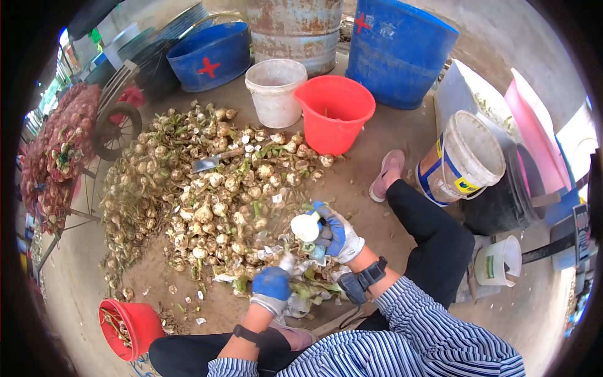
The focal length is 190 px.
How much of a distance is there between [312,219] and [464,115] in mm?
756

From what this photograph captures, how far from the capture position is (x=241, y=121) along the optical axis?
89.3 centimetres

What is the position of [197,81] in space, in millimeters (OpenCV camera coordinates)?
(-694, -712, 887)

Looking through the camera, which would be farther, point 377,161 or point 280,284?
point 377,161

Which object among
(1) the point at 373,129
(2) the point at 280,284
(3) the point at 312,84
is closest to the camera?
(2) the point at 280,284

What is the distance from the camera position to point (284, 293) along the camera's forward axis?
0.373 m

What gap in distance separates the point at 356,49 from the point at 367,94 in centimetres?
44.8

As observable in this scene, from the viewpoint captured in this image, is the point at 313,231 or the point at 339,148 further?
the point at 339,148

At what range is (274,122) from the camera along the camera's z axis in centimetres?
82.2

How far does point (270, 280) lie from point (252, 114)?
831 mm

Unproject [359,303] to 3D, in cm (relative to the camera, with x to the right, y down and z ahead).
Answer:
(9.7, 20.6, 32.8)

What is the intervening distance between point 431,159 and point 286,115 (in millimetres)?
644

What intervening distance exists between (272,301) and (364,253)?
0.667ft

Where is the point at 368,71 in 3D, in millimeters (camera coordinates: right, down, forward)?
(313, -673, 844)

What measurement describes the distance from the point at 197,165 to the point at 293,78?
60.1 centimetres

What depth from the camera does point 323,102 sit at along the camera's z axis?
727 millimetres

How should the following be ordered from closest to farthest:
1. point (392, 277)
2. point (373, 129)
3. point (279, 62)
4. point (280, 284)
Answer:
point (392, 277), point (280, 284), point (279, 62), point (373, 129)

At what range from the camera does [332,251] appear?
379mm

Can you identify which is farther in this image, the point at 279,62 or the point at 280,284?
the point at 279,62

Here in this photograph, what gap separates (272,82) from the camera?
2.732 feet

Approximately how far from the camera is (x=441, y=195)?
0.675m

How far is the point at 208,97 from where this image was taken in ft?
3.243

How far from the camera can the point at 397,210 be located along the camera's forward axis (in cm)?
60.5
